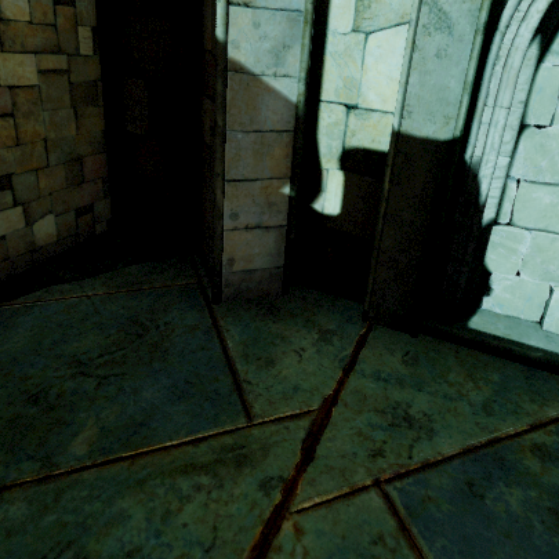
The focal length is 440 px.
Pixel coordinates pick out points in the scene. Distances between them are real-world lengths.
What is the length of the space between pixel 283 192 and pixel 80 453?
2.75 m

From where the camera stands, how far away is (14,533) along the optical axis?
2.76m

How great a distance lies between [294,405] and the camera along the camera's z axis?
3682 millimetres

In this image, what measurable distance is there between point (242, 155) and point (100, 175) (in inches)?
94.0

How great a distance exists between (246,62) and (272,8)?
1.66ft

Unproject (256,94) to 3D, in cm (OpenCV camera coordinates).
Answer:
(-21, -171, 386)

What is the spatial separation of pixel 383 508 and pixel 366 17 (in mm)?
3856

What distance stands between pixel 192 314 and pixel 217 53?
8.32ft

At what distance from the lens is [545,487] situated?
10.4 ft

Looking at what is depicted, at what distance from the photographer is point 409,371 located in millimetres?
4091

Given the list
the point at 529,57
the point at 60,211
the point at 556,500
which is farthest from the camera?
the point at 60,211

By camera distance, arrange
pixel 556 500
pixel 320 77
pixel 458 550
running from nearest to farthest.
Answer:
pixel 458 550 < pixel 556 500 < pixel 320 77

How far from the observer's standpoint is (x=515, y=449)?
3431 millimetres

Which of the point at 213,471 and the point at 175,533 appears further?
the point at 213,471

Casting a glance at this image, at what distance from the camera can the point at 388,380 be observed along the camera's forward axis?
3983mm

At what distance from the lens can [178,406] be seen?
3.60 metres

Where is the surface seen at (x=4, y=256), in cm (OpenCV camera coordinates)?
(-287, -29, 476)

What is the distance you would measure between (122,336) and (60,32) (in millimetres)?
3223

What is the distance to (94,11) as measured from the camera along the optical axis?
468 cm

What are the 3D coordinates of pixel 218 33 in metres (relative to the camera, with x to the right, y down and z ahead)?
(-0.51, -2.08, 3.48)

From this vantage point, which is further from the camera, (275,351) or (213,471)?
(275,351)

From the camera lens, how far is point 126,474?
10.2 feet

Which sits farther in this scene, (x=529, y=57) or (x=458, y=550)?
(x=529, y=57)
